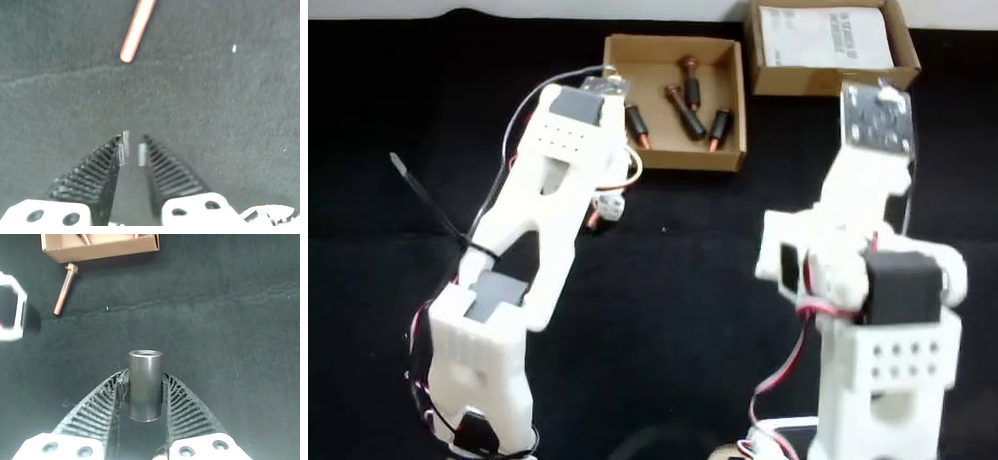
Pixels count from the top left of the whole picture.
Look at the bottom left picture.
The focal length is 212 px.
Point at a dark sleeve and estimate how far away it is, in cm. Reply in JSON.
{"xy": [144, 392], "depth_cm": 12.3}
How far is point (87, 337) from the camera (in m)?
0.320
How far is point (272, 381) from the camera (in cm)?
27.7
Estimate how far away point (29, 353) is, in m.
0.325
